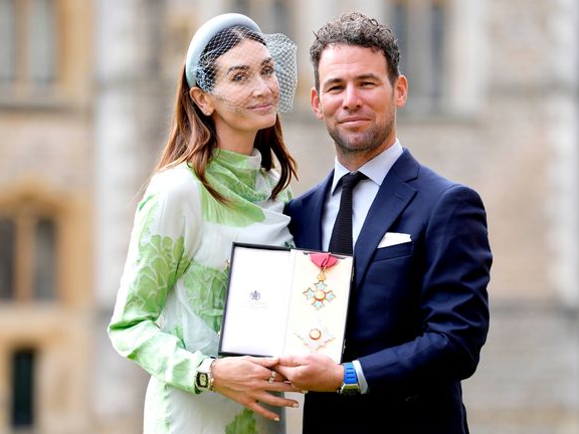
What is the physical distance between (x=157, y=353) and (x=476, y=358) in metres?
0.71

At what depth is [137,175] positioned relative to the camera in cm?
2928

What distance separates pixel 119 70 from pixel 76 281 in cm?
250

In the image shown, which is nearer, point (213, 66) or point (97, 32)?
point (213, 66)

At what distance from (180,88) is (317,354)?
41.1 inches

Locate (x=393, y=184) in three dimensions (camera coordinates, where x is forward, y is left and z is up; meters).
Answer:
(6.24, -0.24, 0.08)

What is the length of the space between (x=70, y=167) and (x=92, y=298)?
1505 mm

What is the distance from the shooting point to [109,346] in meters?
29.1

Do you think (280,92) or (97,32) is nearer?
(280,92)

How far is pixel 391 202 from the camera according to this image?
619 cm

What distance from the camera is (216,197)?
6327 millimetres

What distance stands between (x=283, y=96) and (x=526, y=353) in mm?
22577

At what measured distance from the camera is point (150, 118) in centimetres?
2917

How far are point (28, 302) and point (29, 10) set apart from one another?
11.0ft

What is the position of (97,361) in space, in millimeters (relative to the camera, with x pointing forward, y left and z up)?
(29683, 2112, -1583)

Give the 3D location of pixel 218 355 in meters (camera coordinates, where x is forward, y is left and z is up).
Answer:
(6.12, 0.16, -0.31)

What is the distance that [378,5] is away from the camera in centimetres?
2919

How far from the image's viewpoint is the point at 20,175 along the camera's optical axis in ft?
98.9

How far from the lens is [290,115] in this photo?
93.4 feet

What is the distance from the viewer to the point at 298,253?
19.5ft

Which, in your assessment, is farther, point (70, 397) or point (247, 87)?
point (70, 397)
